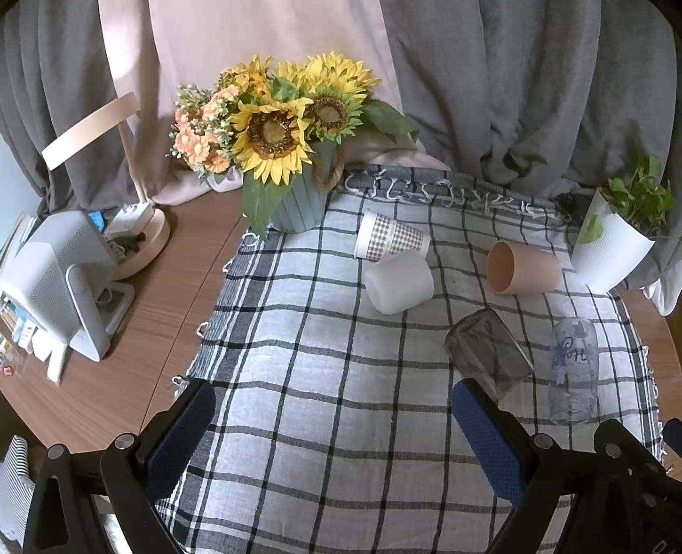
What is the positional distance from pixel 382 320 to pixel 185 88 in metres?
0.365

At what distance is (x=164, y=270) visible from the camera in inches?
16.83

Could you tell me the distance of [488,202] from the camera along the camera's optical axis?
490 mm

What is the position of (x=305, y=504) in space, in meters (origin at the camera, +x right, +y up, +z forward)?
(-0.033, -0.216, 0.211)

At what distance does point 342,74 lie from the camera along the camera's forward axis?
0.311m

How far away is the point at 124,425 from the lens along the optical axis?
0.828ft

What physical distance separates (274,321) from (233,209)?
0.291 metres

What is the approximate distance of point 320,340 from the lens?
331 millimetres

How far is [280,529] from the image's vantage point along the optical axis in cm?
19.2

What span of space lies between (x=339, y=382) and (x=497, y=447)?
24.5cm

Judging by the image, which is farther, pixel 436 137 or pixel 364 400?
pixel 436 137

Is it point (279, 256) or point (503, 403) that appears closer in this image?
point (503, 403)

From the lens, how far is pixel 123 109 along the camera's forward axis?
1.033 ft

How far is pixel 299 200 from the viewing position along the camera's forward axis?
1.341 feet

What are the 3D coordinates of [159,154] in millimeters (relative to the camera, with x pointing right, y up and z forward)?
(-401, 284, 511)

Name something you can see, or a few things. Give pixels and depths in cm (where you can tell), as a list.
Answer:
- sunflower vase (297, 205): 41.7 cm
- white potted plant (612, 252)
- checkered paper cup (391, 238): 37.0 cm
- smoky square glass (490, 351)
- pink cup (522, 267): 32.6 cm
- clear printed glass (572, 370)

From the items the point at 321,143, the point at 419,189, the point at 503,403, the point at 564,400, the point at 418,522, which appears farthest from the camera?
the point at 419,189

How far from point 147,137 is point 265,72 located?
375mm
